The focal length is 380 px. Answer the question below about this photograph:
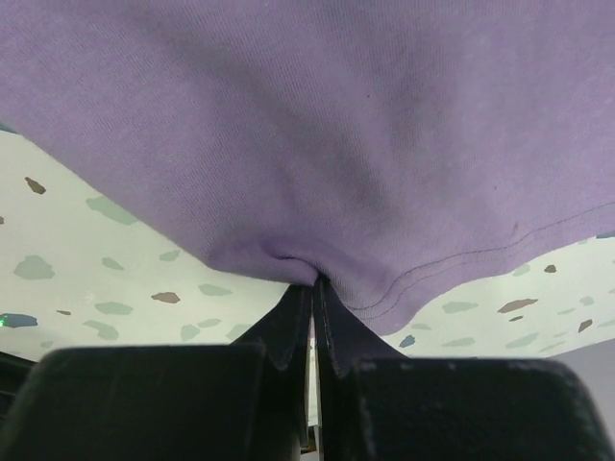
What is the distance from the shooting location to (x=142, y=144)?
101 millimetres

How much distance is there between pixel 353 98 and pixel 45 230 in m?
0.105

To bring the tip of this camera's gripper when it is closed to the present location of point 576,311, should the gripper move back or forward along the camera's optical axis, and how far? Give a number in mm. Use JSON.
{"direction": "forward", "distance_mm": 71}

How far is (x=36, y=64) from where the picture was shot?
0.273 ft

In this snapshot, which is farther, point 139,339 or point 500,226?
point 139,339

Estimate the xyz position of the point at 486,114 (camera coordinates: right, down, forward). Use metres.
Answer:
(0.050, -0.036, 0.109)

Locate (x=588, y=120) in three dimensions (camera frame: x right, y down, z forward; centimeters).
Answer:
(8.4, -3.6, 11.4)

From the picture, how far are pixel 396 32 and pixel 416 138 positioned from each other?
3.3 centimetres

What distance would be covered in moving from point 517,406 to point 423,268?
134 millimetres

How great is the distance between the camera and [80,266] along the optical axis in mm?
136

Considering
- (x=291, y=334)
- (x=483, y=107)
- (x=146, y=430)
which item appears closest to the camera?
(x=146, y=430)

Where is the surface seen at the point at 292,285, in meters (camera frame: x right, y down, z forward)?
(-0.008, 0.017, 0.128)

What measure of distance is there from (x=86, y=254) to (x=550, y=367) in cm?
14.2

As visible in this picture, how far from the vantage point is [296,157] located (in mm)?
115

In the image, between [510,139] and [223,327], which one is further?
[223,327]

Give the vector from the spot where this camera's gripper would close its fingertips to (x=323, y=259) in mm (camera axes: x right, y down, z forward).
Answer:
(5, -9, -5)

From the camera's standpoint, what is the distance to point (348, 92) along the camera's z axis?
10.1cm

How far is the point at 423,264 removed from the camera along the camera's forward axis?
15.9 cm

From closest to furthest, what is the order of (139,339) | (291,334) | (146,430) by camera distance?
(146,430), (291,334), (139,339)

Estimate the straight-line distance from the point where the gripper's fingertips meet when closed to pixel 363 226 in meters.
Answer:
0.031

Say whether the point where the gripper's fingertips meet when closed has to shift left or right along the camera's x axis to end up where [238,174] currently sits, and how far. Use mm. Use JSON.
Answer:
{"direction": "left", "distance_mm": 22}

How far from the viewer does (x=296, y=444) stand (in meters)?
0.071

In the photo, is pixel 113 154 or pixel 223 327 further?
pixel 223 327

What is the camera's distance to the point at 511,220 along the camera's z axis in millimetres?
143

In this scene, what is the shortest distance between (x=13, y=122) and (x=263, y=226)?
7.2 centimetres

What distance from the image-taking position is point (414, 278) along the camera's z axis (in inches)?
6.52

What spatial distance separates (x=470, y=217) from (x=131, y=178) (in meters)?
0.115
